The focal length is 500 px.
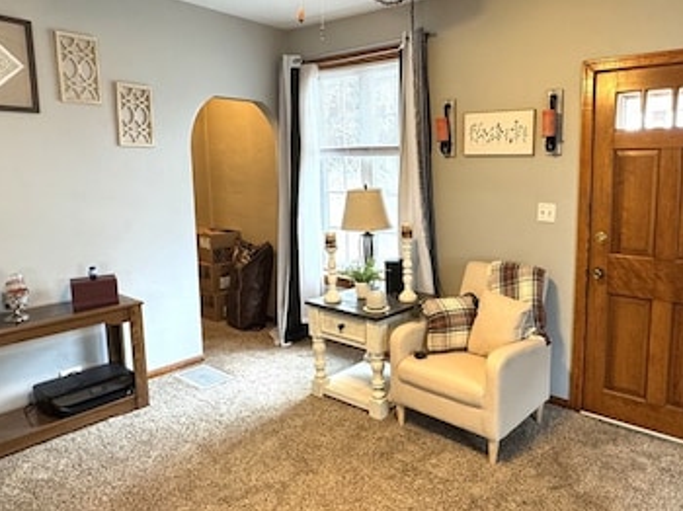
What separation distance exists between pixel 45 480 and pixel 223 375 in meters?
1.24

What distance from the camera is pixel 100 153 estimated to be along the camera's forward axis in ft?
11.1

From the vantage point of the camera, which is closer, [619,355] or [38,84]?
[619,355]

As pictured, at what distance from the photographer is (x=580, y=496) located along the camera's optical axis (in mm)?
2151

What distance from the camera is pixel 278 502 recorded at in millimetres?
2351

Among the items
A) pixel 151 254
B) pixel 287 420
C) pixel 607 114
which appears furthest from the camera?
pixel 151 254

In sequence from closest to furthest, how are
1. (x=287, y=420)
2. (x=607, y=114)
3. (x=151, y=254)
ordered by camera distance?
(x=607, y=114) < (x=287, y=420) < (x=151, y=254)

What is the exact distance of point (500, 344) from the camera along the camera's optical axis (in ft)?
8.56

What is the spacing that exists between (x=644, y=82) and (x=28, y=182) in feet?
11.1

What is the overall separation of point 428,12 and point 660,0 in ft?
4.71

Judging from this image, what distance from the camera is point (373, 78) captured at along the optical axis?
146 inches

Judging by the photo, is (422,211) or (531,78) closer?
(531,78)

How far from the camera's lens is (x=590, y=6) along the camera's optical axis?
246 centimetres

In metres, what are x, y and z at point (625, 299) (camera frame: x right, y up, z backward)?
(1.58, -0.24, -2.57)

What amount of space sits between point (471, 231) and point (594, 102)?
1.10 metres

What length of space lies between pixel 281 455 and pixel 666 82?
107 inches

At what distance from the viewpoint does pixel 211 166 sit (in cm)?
558

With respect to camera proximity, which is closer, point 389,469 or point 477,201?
point 389,469

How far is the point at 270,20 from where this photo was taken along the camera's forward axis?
394 centimetres

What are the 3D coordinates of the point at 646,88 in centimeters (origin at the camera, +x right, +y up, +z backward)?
(157, 86, -231)

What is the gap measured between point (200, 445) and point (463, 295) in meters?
1.65

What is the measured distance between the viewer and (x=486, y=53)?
9.63 ft

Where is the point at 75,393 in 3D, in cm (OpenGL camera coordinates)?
(-143, -75, -316)
